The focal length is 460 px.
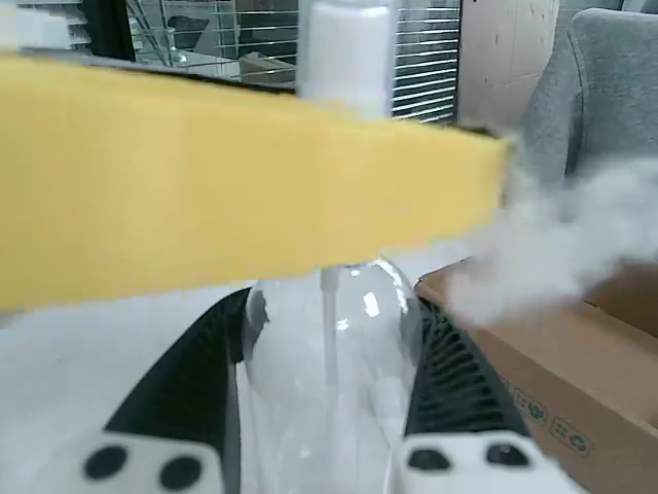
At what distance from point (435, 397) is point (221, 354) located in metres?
0.048

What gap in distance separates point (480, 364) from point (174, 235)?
7.0 cm

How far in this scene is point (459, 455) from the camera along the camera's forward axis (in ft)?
0.250

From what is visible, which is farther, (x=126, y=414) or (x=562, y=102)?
(x=562, y=102)

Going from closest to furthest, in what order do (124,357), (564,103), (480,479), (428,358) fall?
(480,479) → (428,358) → (124,357) → (564,103)

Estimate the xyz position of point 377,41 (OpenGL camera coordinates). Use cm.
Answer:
(0.8, 3.9, -8.7)

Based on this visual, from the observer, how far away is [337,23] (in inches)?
3.33

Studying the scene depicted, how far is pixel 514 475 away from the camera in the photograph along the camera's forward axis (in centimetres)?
7.2

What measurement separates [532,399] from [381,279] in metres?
0.215

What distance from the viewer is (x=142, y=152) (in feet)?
0.201

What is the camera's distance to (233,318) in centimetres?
12.0

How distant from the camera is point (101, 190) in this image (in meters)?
0.060

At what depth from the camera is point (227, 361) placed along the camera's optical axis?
0.341ft

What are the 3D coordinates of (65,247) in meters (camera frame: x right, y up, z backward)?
(-0.035, 0.000, -0.060)

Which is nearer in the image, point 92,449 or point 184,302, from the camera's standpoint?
point 92,449

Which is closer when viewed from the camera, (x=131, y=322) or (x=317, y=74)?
(x=317, y=74)

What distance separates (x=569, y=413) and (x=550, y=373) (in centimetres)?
2.3

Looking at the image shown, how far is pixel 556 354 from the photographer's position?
341 mm

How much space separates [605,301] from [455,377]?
353mm

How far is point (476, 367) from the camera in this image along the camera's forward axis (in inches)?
3.96

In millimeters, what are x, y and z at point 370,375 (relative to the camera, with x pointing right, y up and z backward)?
(8, -31, -114)

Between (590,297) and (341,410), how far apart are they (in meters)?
0.356

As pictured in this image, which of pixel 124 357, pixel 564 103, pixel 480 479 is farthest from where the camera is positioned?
pixel 564 103
